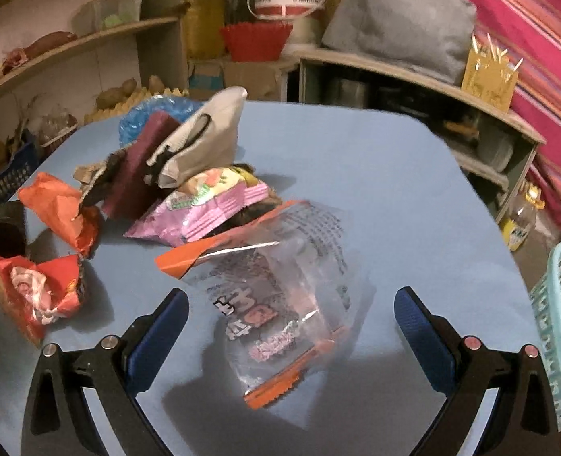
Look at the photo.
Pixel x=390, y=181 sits 23.8 cm from the camera.
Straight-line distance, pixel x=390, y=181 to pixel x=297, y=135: 13.3 cm.
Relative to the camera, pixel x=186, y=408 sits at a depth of 10.0 cm.
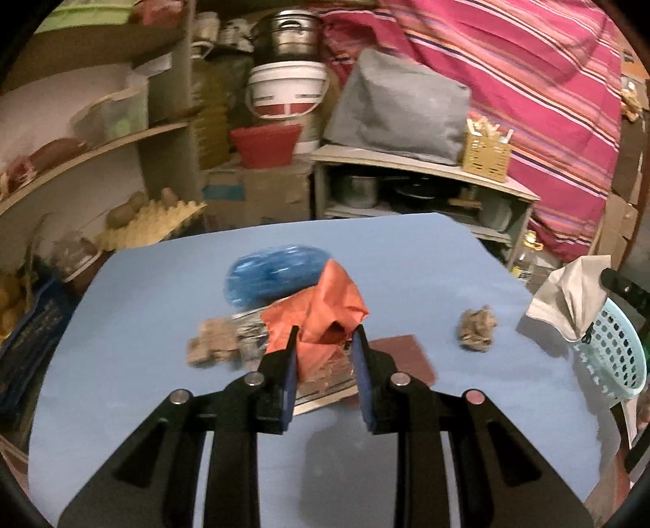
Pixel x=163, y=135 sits 57.9 cm from the camera.
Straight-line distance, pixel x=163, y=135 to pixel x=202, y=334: 72.0 cm.
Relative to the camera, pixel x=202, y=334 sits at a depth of 20.1 cm.
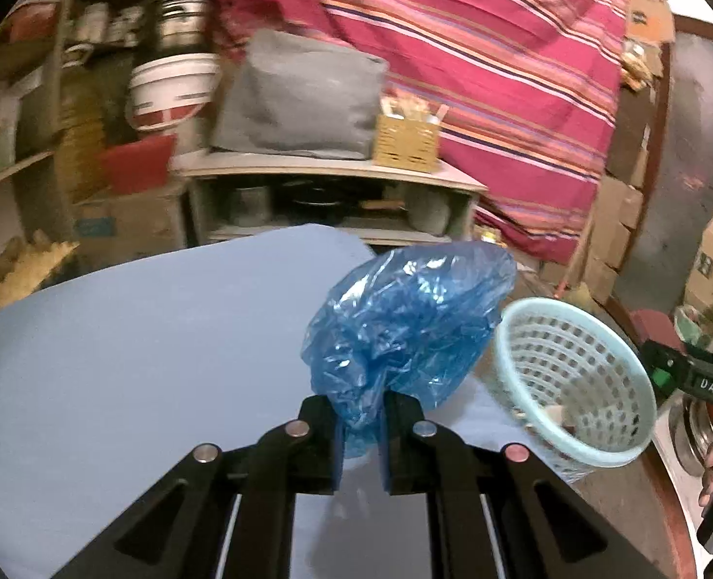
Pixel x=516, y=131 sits 94.2 cm from the camera.
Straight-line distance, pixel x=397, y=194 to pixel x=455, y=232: 21.6 cm.
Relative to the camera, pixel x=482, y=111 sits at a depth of 89.2 cm.
